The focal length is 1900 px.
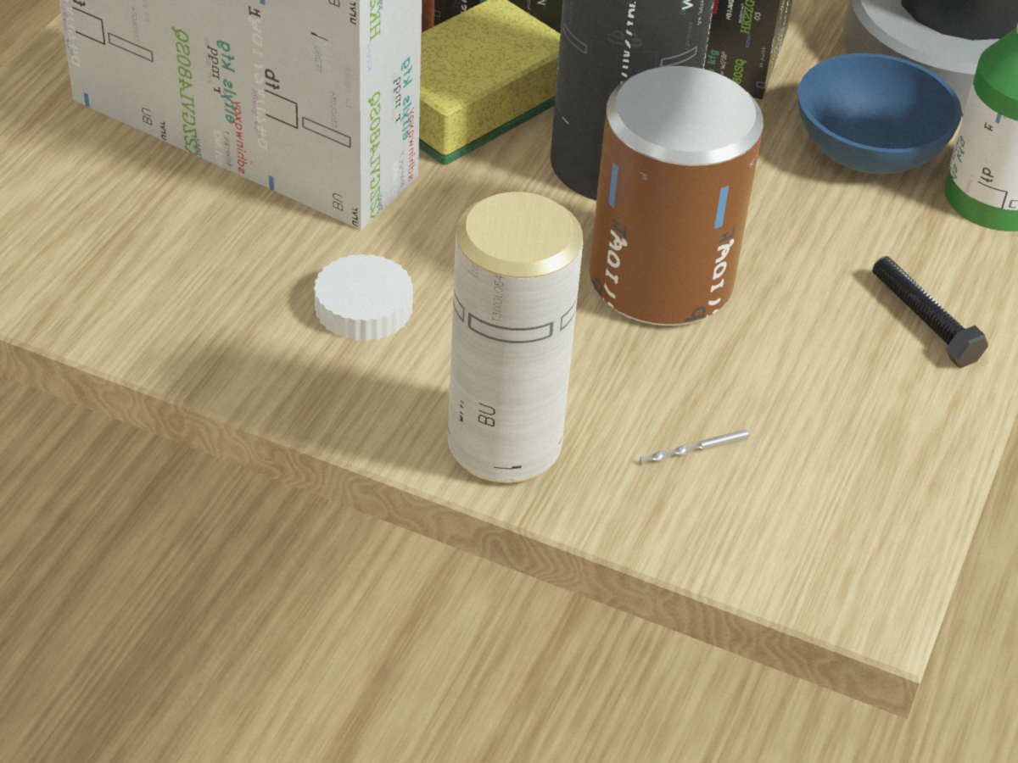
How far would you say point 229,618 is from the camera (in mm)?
1793

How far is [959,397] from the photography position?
0.923 m

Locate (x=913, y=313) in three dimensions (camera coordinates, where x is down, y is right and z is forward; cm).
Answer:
(-3.5, 20.5, 96.4)

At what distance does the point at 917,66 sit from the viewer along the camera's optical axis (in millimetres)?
1059

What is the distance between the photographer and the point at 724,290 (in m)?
0.944

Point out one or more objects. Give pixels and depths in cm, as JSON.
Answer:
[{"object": "sponge", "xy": [483, 77], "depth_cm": 102.6}, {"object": "bowl", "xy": [877, 112], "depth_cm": 107.2}]

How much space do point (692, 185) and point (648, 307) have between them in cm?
8.0

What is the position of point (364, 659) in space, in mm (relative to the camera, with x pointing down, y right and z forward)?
(259, -134, 1767)

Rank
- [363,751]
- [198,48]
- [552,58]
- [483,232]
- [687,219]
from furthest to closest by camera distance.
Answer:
[363,751]
[552,58]
[198,48]
[687,219]
[483,232]

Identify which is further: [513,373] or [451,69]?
[451,69]

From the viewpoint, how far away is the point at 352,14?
0.895 metres

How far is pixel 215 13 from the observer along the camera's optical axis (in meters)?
0.947

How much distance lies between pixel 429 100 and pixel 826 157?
0.223 metres

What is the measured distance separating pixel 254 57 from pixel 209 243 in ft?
0.322

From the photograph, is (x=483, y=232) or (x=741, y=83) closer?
(x=483, y=232)

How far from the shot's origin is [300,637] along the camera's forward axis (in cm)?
178.2

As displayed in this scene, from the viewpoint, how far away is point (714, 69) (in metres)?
1.080

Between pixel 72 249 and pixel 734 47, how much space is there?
0.381 m
